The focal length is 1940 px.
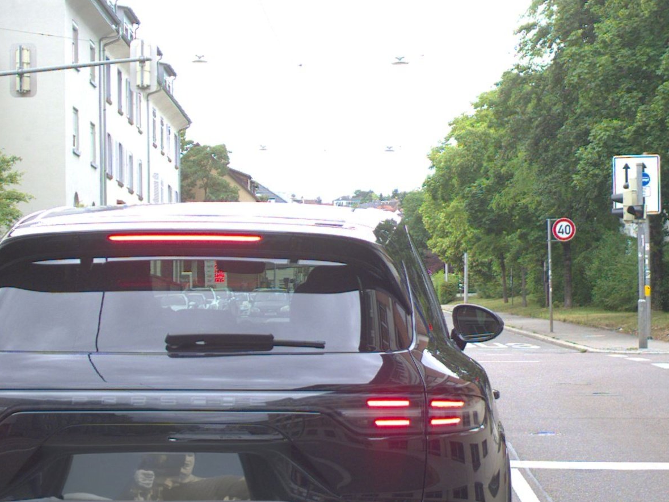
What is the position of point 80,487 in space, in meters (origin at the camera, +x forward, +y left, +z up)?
(5.00, 0.65, -0.60)

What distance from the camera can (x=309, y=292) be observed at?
5482 mm

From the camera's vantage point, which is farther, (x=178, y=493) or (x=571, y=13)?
(x=571, y=13)

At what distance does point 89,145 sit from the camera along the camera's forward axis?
69981 millimetres

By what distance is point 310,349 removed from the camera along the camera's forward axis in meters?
5.43

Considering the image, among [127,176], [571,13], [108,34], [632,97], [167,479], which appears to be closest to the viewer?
[167,479]

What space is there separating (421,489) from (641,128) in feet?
128

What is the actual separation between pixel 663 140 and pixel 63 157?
30839 millimetres

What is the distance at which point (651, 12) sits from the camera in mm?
44361

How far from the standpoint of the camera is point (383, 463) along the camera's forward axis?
5314mm

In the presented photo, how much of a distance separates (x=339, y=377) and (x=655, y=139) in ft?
127

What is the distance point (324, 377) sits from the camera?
17.8ft

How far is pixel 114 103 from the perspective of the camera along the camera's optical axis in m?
76.7

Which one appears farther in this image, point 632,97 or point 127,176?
point 127,176

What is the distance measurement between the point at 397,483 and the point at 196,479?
0.56 m

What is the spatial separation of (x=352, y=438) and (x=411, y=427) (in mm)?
167

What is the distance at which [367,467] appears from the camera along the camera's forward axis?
212 inches

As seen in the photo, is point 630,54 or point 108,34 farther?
point 108,34

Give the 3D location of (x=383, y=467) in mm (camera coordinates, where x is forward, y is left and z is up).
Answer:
(5444, -137, -602)

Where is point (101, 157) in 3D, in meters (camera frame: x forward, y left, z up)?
(73.02, 8.69, 3.45)

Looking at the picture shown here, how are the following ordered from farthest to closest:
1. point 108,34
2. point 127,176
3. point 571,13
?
point 127,176
point 108,34
point 571,13

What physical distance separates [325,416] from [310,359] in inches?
6.7

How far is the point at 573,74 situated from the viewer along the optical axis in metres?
53.3
